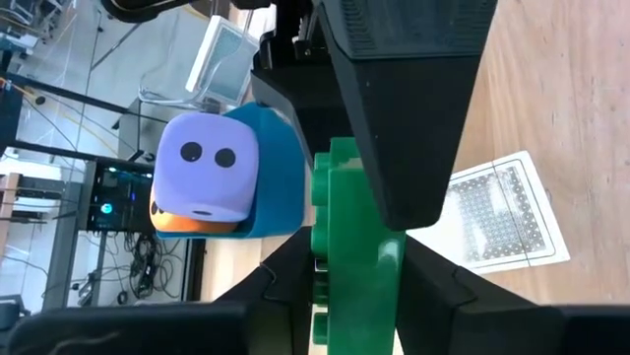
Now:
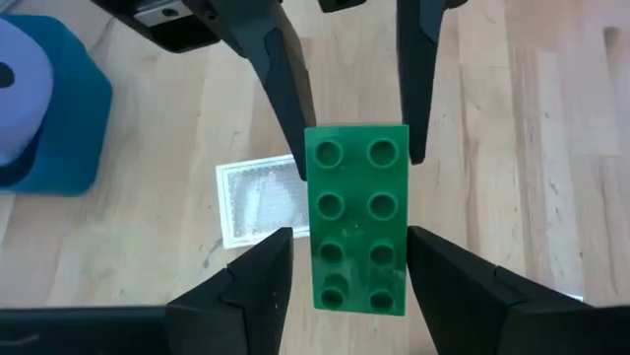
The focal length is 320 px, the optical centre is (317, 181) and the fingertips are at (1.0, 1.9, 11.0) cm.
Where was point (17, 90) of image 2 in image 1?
[237, 166]
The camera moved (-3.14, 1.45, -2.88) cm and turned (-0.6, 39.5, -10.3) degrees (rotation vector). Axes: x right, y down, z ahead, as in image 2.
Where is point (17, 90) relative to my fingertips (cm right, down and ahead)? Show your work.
Same point in image 1: (237, 166)
Lens distortion: small
With the camera's turn undone = (237, 166) rotated by (0.6, -39.5, 10.3) degrees = (-105, 100)
Shift in x = -105 - 17 = -122 px
Pixels from centre = -105 - 317 = -422 px
Depth = (focal length × move right - pixels from centre × move ahead) / shift = (320 × (-3.14) - (-422) × (-2.88)) / (-122) = (-1004.8 - 1215.36) / (-122) = -2220.16 / (-122) = 18.2 cm
Right of the camera ≈ -17.3 cm
Down from the camera ≈ -5.2 cm
Offset = (right, down, depth) - fingertips = (-17.3, -5.2, 18.2) - (1.0, 1.9, 11.0) = (-18.3, -7.1, 7.2) cm
Between the fingers? no
